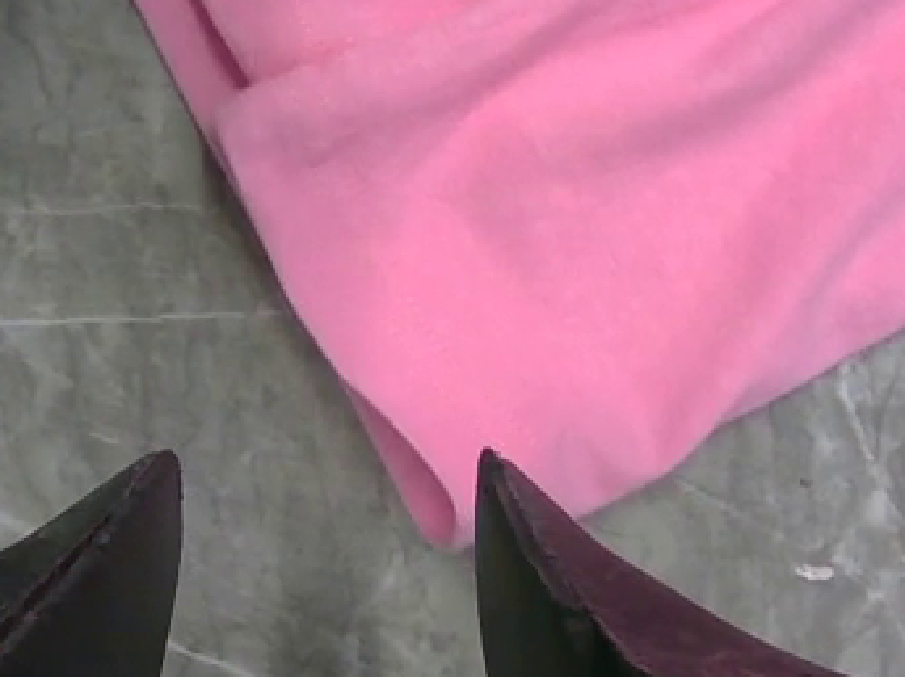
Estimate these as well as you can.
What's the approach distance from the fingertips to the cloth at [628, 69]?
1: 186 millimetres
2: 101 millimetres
2
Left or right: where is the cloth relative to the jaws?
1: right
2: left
1
